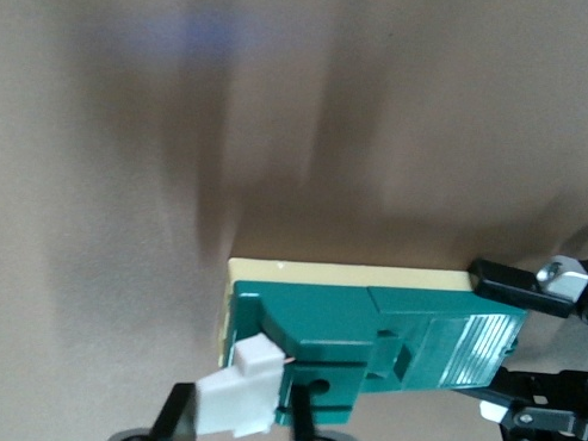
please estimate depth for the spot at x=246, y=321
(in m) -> ~0.161 metres
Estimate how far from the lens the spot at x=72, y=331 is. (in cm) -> ~17.9 centimetres
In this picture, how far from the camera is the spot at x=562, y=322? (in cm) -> ~23.3 centimetres
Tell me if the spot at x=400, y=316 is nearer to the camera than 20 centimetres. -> yes
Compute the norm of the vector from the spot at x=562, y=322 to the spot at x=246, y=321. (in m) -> ~0.168 metres
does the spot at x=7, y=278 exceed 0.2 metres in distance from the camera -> no
